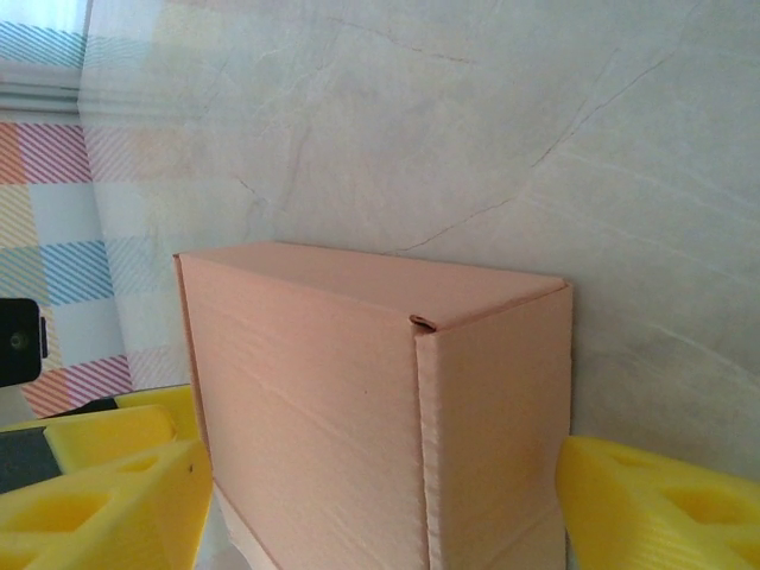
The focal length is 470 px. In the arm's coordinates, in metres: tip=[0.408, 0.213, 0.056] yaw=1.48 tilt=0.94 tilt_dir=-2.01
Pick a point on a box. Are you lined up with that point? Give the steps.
Box: pixel (384, 397)
Spot straight below the gripper: (381, 462)
Gap right in the image ≈ 0.004 m
Gap up in the image ≈ 0.015 m
Image right, in the arm's axes = (cos(yaw), sin(yaw)) = (cos(1.48), sin(1.48)) = (0.091, 0.996)
Image up, in the arm's axes = (-sin(yaw), cos(yaw)) = (-0.996, 0.091)
Move = gap right * image right + gap up * image up = 0.004 * (0.091, 0.996) + 0.015 * (-0.996, 0.091) = (-0.015, 0.005) m
New position = tip + move = (0.408, 0.213) + (-0.015, 0.005) = (0.393, 0.218) m
Distance to move = sqrt((-0.015)^2 + 0.005^2) = 0.016 m
Lined up (within 0.02 m)? 0.016 < 0.02, so yes
